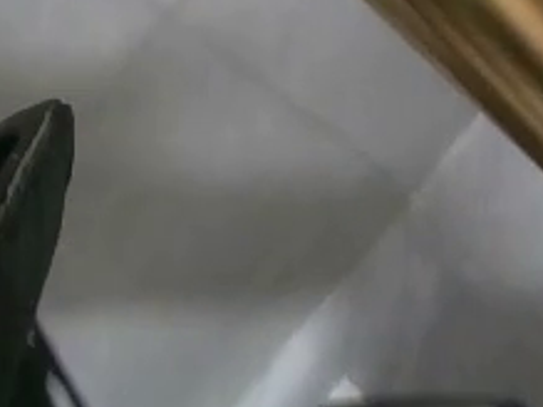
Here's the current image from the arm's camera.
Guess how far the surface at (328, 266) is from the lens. around 86.4 cm
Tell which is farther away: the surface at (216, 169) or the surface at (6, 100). the surface at (216, 169)
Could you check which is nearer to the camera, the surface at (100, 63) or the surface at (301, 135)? the surface at (100, 63)
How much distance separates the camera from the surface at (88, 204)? around 69.8 cm
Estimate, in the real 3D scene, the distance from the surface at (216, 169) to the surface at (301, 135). around 8.2 cm
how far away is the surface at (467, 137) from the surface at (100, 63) around 40.7 cm
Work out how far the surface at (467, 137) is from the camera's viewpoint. around 84.2 cm
